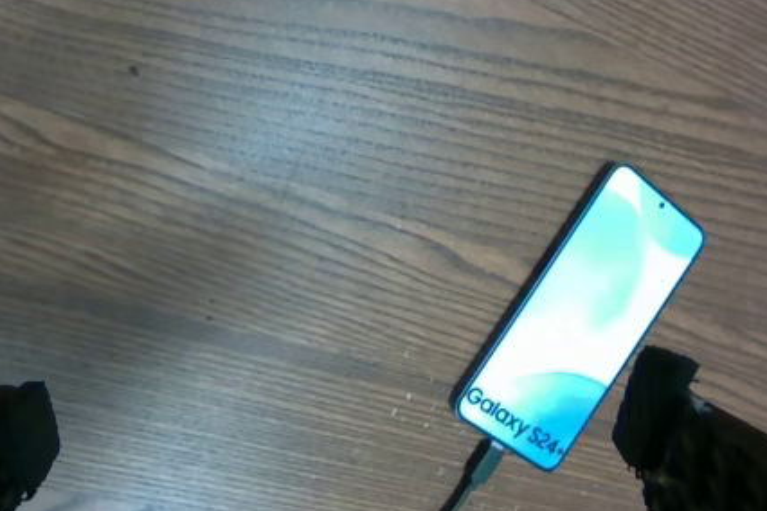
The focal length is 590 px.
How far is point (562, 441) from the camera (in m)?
0.309
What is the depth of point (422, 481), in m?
0.303
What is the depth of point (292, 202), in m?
0.268
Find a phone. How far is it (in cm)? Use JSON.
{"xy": [625, 252], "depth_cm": 30.5}
